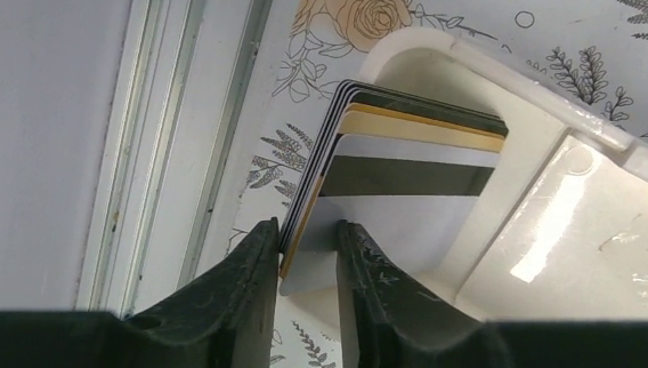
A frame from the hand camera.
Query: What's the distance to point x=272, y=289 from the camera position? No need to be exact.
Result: ~13 centimetres
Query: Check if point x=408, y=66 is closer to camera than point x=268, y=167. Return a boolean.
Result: true
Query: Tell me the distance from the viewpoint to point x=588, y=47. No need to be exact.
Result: ~17 centimetres
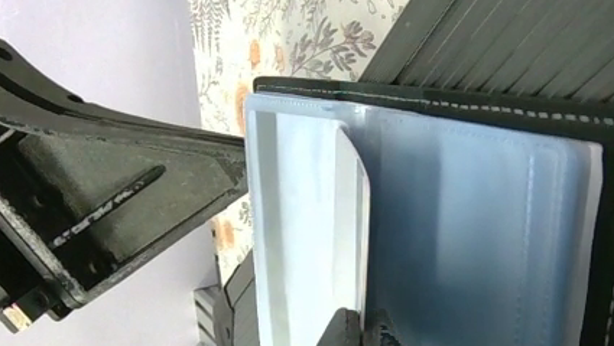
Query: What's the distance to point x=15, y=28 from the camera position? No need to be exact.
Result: ~65 centimetres
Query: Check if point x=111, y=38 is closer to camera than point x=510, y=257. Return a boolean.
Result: false
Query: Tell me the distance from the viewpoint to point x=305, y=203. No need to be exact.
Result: ~18 centimetres
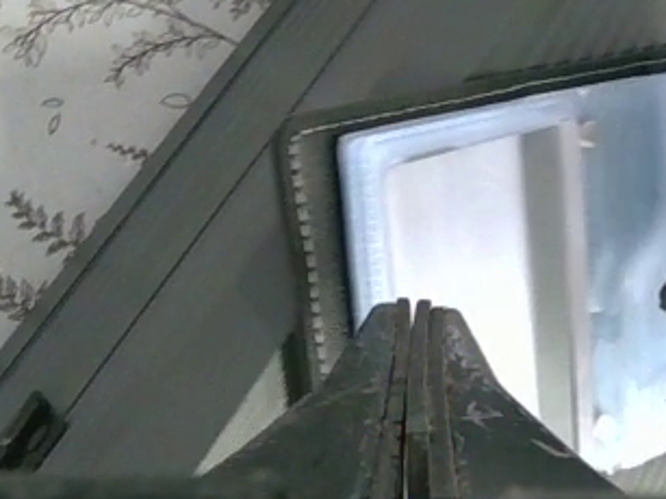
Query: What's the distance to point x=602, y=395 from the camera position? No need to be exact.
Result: ~22 centimetres
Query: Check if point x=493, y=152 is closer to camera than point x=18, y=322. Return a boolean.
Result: true
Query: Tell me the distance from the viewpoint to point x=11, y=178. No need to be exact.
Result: ~24 centimetres
